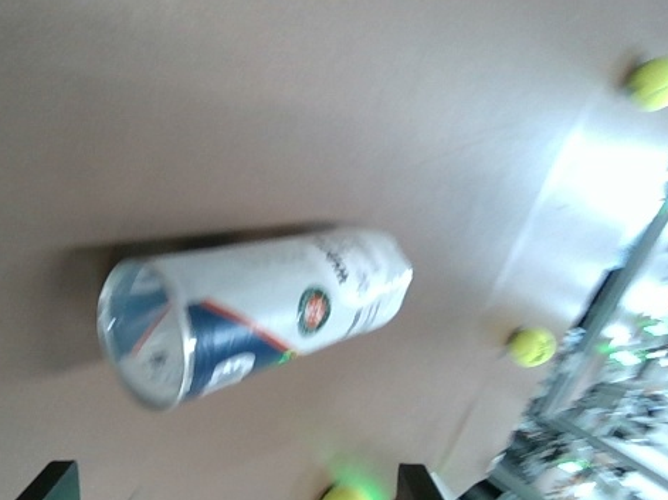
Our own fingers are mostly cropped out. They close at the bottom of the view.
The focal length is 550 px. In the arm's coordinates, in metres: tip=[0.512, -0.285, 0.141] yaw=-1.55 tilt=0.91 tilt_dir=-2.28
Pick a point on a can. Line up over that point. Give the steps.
Can: at (246, 315)
Going straight down, the gripper lands at: (15, 282)
Error right in the picture ≈ 0.084 m
Error up in the picture ≈ -0.033 m
Picture right, in the arm's axes = (cos(yaw), sin(yaw)) = (cos(-1.55), sin(-1.55)) = (0.021, -1.000)
Picture up, in the arm's axes = (-sin(yaw), cos(yaw)) = (1.000, 0.021)
Move = error right · picture right + error up · picture up = 0.084 · (0.021, -1.000) + (-0.033) · (1.000, 0.021) = (-0.031, -0.085) m
Target = tip + move = (0.512, -0.285) + (-0.031, -0.085) = (0.481, -0.370) m
Distance to move = √((-0.031)² + (-0.085)²) = 0.090 m
Lined up already (within 0.02 m)? 0.090 ≥ 0.02, so no
